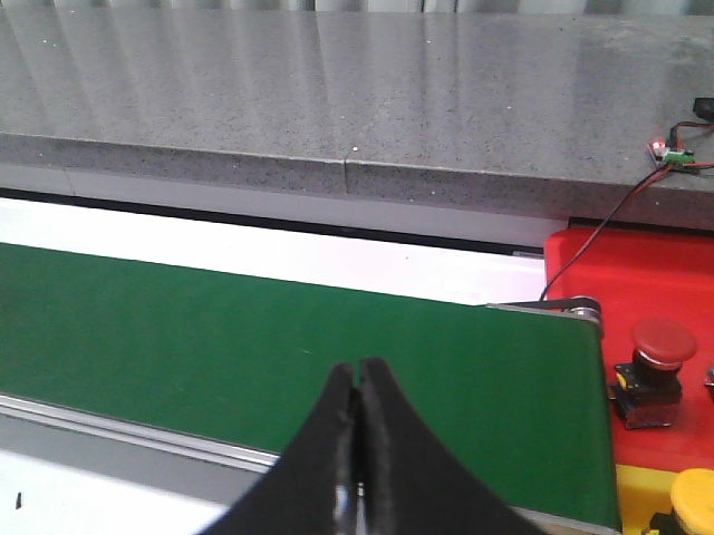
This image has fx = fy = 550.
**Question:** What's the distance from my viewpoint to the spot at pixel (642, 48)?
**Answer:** 31.1in

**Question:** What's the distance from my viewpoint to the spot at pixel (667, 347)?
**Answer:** 13.7in

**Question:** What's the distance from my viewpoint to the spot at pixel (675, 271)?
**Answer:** 20.2in

